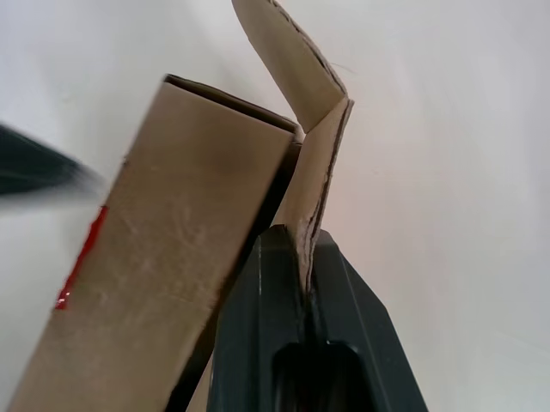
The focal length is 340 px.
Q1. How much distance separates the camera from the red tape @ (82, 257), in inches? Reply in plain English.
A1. In camera coordinates, the red tape @ (82, 257) has a depth of 4.3 inches.

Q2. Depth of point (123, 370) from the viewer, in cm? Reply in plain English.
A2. Measured from the camera, point (123, 370) is 10.5 centimetres away.

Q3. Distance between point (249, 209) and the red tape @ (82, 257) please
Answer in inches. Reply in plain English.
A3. The direct distance between point (249, 209) and the red tape @ (82, 257) works out to 2.3 inches.

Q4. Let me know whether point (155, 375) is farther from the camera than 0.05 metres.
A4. Yes

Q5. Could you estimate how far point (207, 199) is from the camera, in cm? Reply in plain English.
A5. The depth of point (207, 199) is 10.2 centimetres.

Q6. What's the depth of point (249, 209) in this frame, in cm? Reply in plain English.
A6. The estimated depth of point (249, 209) from the camera is 9.9 centimetres.

